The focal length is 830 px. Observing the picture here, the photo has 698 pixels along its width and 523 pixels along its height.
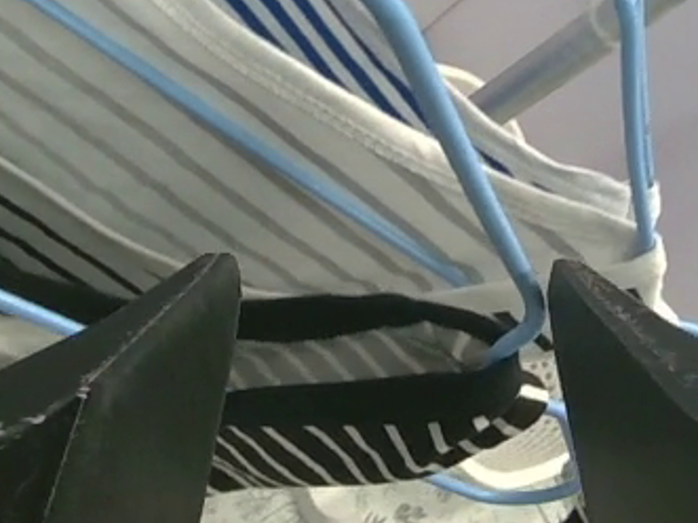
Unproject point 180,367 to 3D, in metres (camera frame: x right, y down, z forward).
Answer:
(-0.024, 0.015, 0.120)

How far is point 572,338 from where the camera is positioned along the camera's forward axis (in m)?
0.134

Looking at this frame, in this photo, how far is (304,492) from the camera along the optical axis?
1.969 ft

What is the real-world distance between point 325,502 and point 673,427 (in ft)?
1.794

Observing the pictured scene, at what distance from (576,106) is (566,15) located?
88 mm

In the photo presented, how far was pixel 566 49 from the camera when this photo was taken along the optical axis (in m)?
0.365

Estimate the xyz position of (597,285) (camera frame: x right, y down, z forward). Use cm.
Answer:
(3.9, 0.4, 12.7)

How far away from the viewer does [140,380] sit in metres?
0.103

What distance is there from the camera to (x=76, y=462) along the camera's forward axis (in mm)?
85

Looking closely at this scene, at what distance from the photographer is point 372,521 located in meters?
0.629

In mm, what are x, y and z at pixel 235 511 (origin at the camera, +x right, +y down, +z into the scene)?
(-73, 162, 563)

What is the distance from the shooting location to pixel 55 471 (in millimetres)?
80

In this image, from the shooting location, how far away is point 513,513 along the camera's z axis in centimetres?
72.5

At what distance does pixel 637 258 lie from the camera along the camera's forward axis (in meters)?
0.199
